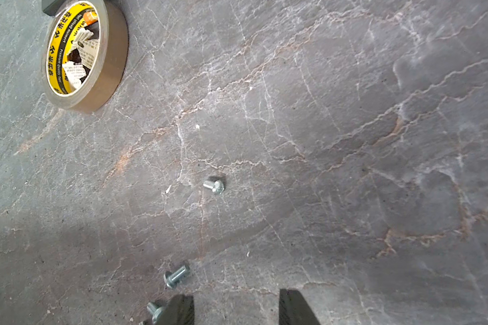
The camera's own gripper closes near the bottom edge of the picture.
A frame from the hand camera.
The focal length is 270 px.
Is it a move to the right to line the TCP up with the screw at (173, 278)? no
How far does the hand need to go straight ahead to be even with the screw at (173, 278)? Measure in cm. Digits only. 6.6
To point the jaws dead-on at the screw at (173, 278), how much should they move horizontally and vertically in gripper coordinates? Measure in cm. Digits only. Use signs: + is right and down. -4.3, 5.8
